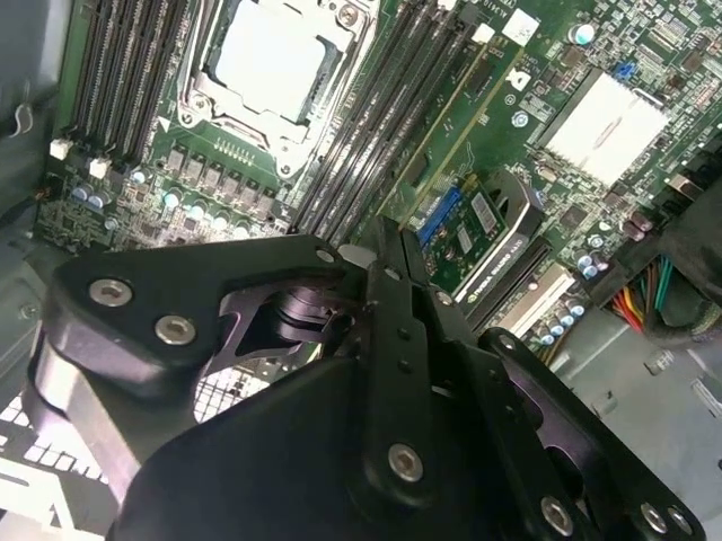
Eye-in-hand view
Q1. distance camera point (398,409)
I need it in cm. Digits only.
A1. 7.4

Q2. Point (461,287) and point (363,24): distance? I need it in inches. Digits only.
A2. 5.0

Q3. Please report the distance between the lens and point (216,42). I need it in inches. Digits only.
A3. 8.1

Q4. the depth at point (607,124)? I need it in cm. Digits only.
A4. 21.2

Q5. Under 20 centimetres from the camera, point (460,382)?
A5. yes

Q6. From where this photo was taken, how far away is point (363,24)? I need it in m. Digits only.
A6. 0.202

